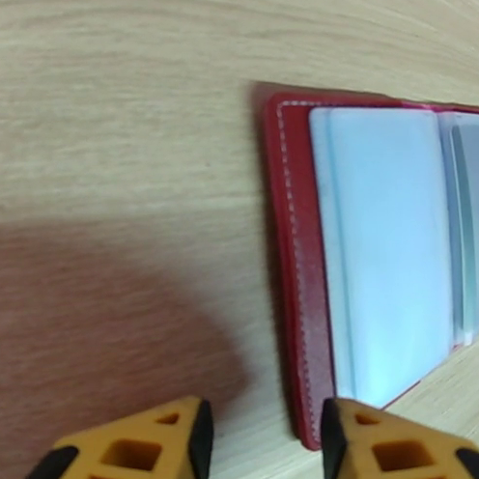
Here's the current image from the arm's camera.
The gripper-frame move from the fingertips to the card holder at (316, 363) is 13 mm right, 0 mm up and 16 mm forward.
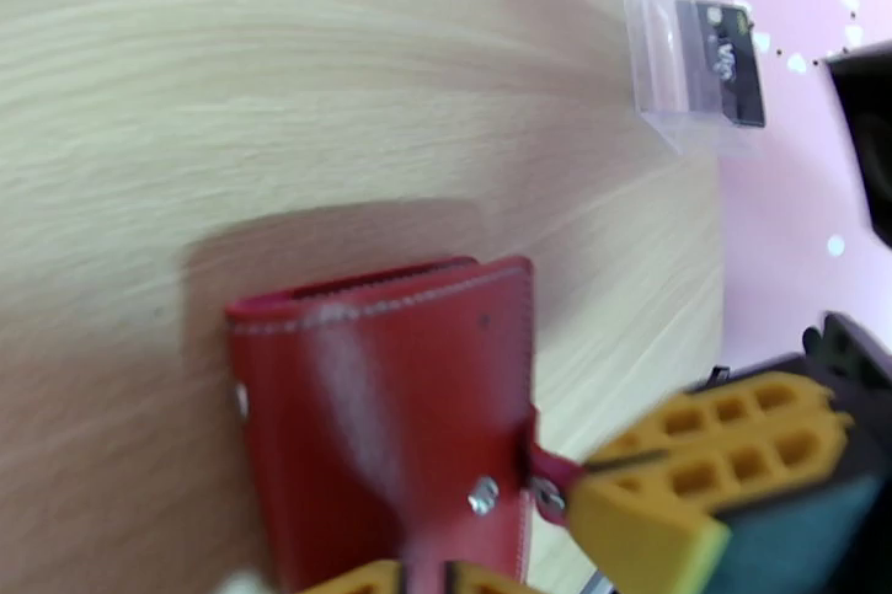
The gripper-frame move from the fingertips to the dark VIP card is 194 mm right, 144 mm up and 236 mm forward.
